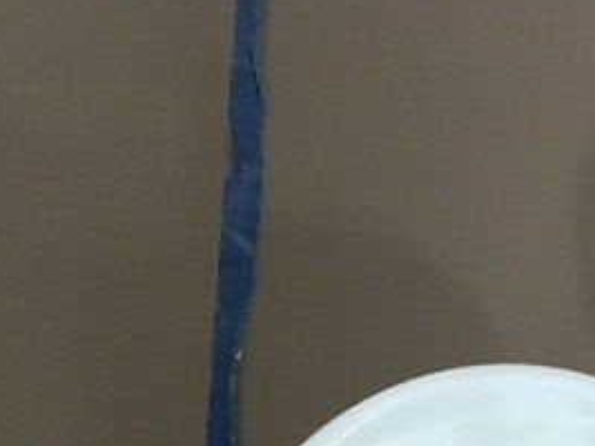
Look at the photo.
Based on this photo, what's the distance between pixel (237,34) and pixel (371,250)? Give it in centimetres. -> 6.0 centimetres
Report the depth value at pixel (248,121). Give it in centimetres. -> 24.5 centimetres
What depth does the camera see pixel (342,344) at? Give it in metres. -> 0.241 metres
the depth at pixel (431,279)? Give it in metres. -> 0.240 metres
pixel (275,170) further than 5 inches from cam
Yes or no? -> Yes
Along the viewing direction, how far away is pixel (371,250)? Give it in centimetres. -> 24.1 centimetres
